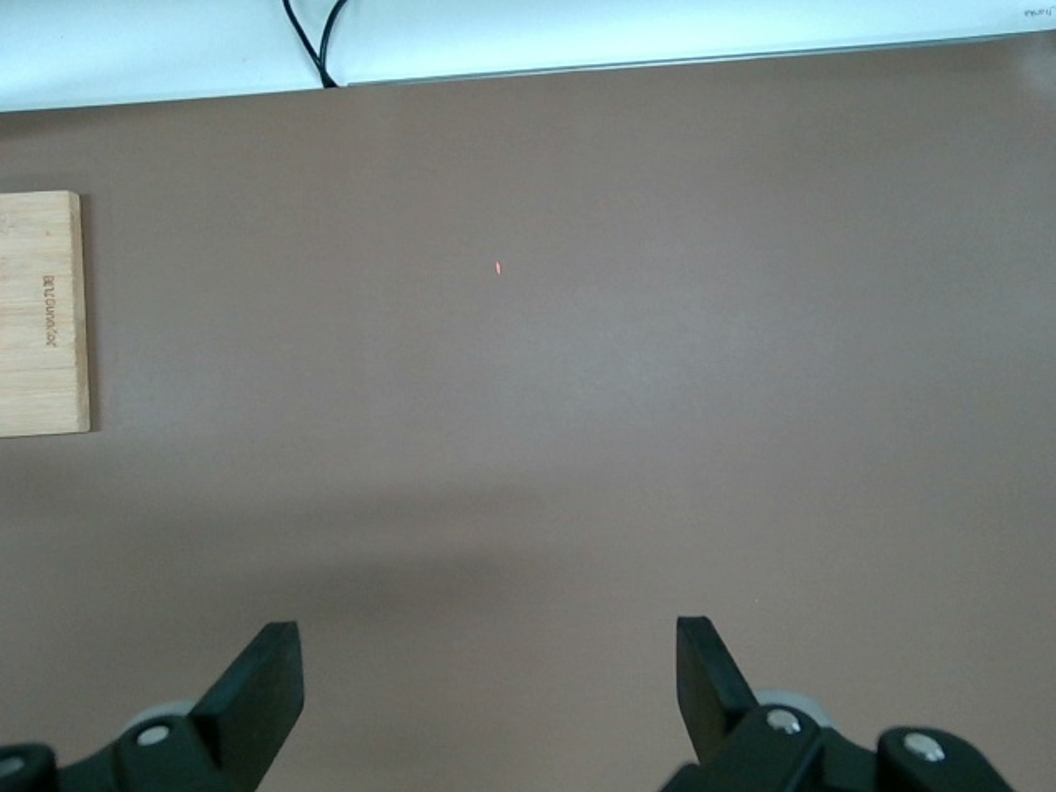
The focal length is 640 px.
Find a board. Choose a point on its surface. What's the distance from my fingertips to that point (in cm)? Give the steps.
Where the fingertips would meet: pixel (490, 631), depth ≈ 16.4 cm
Board: pixel (43, 315), depth ≈ 61.9 cm
Forward = object depth - fingertip depth = 61.9 - 16.4 = 45.5 cm
Right of the fingertips ≈ -46.8 cm
Down from the fingertips ≈ -14.1 cm
Total distance = √(forward² + right² + down²) = √(45.5² + (-46.8)² + (-14.1)²) = 66.8 cm
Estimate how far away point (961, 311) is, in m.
0.630
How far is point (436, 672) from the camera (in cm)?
62.2
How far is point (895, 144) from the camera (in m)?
0.635
